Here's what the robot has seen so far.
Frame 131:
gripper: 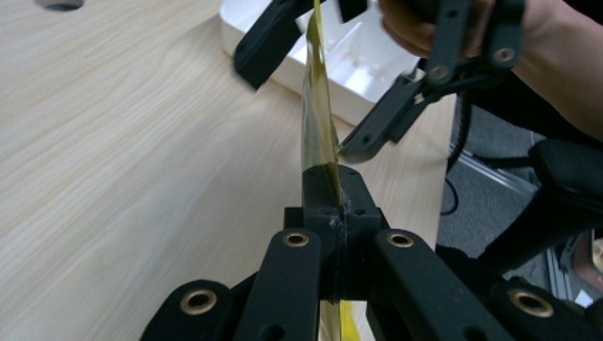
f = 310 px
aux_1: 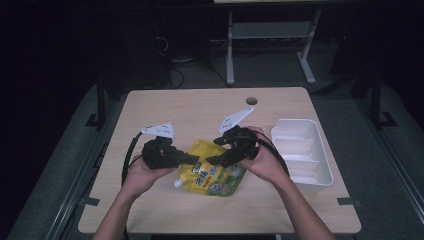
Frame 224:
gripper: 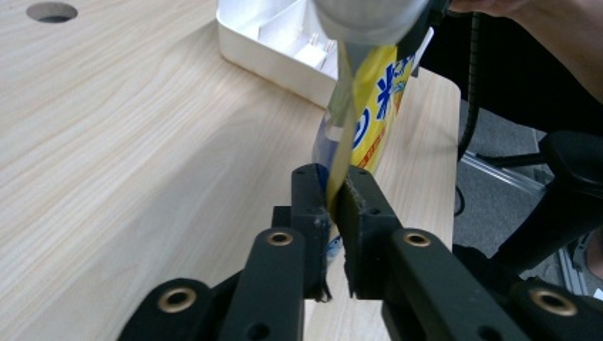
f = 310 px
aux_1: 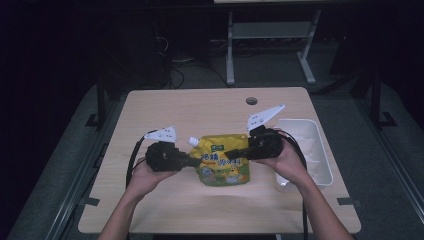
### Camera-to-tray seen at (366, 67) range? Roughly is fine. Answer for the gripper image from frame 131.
45 cm

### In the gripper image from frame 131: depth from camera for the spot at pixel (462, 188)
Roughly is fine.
130 cm

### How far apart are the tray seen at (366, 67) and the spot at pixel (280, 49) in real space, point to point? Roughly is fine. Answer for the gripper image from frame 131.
33 cm

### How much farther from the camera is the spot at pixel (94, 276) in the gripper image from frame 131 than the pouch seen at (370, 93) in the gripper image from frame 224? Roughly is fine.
11 cm

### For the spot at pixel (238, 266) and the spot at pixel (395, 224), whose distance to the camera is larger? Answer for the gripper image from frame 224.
the spot at pixel (238, 266)

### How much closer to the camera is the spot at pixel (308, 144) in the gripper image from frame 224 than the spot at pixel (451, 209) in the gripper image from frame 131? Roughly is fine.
88 cm

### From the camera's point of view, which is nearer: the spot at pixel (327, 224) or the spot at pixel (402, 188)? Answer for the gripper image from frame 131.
the spot at pixel (327, 224)

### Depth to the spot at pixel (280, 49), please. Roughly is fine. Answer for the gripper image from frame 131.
15 cm

